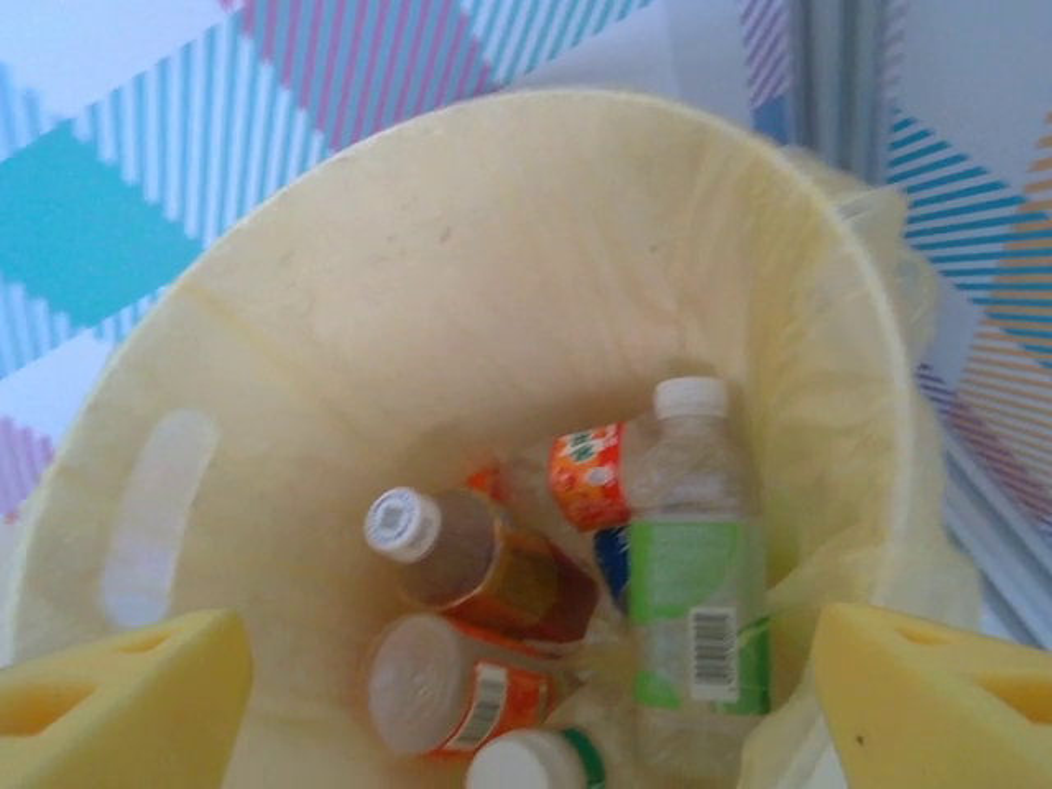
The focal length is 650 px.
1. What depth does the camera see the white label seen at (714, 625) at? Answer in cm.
25
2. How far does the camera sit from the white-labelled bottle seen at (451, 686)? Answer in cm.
28
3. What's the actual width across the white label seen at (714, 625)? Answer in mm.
17
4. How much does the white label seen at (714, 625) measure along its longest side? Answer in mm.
34
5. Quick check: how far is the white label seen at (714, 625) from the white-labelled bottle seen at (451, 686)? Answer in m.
0.11
